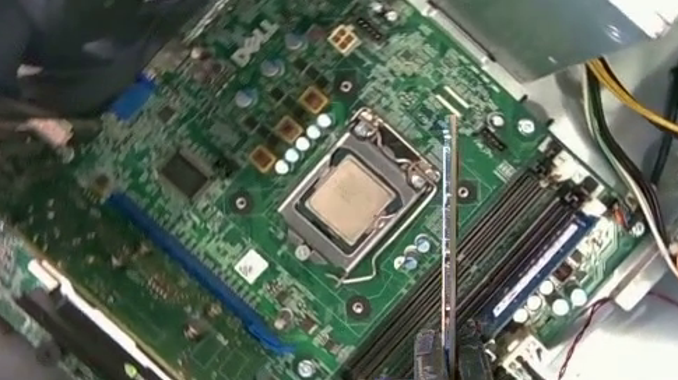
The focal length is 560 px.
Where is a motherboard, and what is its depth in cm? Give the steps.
Position in the image: (225, 249)
Endpoints: (69, 365), (494, 81)
Span in the image = √((494 - 69)² + (365 - 81)²) = 511 px
Real span ≈ 24.7 cm
Depth = focal length · real span / span in the image = 560 · 24.7 / 511 = 27.1 cm
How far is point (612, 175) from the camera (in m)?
0.270
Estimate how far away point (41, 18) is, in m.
0.154
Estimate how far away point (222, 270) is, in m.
0.267
